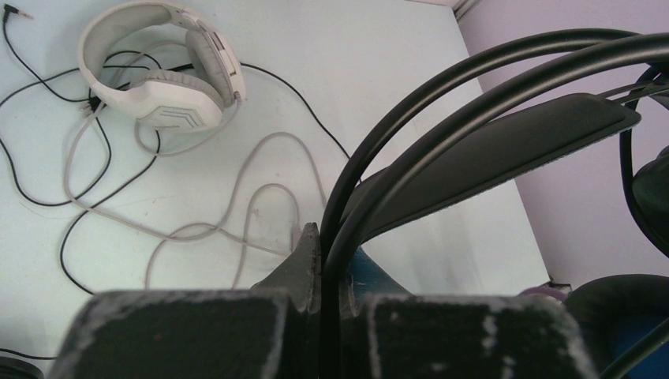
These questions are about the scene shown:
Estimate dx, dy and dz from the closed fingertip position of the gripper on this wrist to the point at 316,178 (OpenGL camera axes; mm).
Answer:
(-32, 37, -421)

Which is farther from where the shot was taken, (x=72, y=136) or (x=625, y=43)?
(x=72, y=136)

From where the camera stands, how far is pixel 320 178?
1.880ft

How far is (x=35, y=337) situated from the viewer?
0.369m

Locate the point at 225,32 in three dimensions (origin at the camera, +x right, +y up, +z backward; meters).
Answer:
(-0.189, 0.266, -0.570)

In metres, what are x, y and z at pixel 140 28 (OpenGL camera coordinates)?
(-0.286, 0.235, -0.487)

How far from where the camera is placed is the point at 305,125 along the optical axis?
589 millimetres

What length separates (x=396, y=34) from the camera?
2.465 ft

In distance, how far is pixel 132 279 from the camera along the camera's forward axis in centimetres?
42.2

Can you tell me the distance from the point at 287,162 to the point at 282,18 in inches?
11.22

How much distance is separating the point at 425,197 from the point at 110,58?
55.0 centimetres

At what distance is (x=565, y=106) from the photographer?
0.305 feet

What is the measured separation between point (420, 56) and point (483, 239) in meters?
0.425

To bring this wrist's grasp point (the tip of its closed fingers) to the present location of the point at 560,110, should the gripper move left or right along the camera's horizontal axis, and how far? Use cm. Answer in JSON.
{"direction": "right", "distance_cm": 6.4}

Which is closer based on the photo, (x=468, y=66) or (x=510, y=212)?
(x=468, y=66)

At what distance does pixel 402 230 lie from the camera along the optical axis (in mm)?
615

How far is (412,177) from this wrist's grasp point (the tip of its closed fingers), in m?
0.071

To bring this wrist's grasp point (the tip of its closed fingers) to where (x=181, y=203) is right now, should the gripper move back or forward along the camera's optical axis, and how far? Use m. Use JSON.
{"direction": "forward", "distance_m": 0.321}

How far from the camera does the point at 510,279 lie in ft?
2.291

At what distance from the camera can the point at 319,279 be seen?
3.62 inches

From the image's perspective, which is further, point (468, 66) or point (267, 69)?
point (267, 69)

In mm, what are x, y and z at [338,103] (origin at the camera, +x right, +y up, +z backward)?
(3, 161, -632)

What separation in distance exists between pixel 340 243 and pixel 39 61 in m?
0.557

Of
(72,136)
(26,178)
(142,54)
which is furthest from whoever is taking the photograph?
(142,54)

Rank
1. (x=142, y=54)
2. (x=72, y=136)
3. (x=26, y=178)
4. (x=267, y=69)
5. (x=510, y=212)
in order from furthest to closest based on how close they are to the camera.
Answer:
(x=510, y=212), (x=267, y=69), (x=142, y=54), (x=72, y=136), (x=26, y=178)

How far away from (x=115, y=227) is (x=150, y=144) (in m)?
0.123

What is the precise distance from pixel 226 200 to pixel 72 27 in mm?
320
